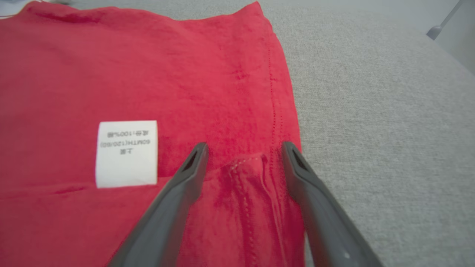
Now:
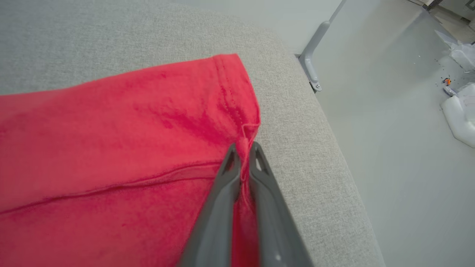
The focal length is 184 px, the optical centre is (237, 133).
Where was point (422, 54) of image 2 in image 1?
out of view
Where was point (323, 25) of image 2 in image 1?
[433, 29]
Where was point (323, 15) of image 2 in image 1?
[437, 19]
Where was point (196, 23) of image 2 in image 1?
[342, 10]
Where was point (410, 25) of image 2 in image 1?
out of view
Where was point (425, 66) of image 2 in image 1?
out of view
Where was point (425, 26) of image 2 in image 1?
out of view
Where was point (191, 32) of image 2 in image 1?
[343, 15]
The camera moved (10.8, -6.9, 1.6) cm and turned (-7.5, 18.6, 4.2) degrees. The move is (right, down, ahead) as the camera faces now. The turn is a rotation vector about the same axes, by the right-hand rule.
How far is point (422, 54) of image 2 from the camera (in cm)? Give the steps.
Same point in image 1: out of view, so can't triangulate
Depth ≈ 146.7 cm
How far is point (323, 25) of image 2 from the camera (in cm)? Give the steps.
Same point in image 1: (433, 29)
Lens distortion: too large to triangulate
Depth ≈ 68.4 cm
